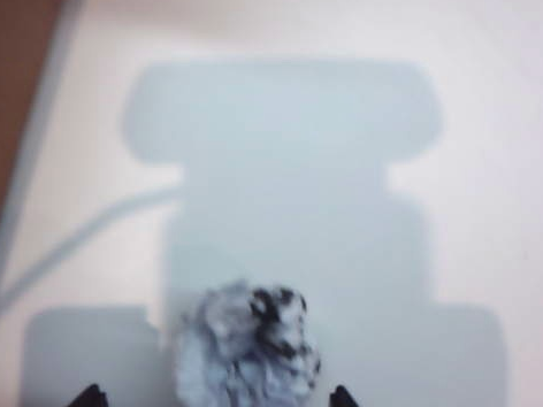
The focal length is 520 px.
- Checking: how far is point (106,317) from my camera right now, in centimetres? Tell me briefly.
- In this image, the depth of point (106,317) is roughly 13.5 centimetres.
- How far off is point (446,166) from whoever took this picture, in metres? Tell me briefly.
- Point (446,166) appears at a camera distance of 0.144 metres.
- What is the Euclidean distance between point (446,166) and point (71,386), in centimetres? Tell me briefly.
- A string stretched from point (446,166) to point (71,386) would measure 11.4 centimetres.
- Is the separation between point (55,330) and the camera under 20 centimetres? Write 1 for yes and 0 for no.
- 1
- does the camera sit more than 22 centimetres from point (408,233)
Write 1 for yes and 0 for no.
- 0
